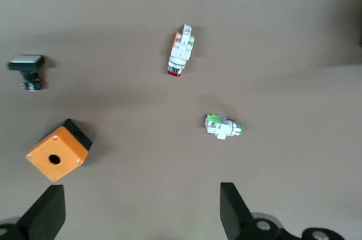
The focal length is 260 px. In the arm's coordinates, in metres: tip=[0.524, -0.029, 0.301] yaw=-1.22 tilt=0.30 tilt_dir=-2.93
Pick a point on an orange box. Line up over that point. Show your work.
Orange box: pixel (58, 150)
Going straight down, the gripper lands at: (161, 58)
Gap right in the picture ~ -0.179 m
Gap up in the picture ~ -0.145 m
Picture right, in the arm's axes = (cos(yaw), sin(yaw)) = (cos(-1.22), sin(-1.22)) = (0.344, -0.939)
Picture up, in the arm's axes = (-sin(yaw), cos(yaw)) = (0.939, 0.344)
Move = gap right * picture right + gap up * picture up = -0.179 * (0.344, -0.939) + (-0.145) * (0.939, 0.344) = (-0.198, 0.118) m
New position = tip + move = (0.524, -0.029) + (-0.198, 0.118) = (0.326, 0.089) m
Length of the move = sqrt((-0.198)**2 + 0.118**2) = 0.230 m
Lined up to begin with (within 0.02 m)? 0.230 >= 0.02, so no
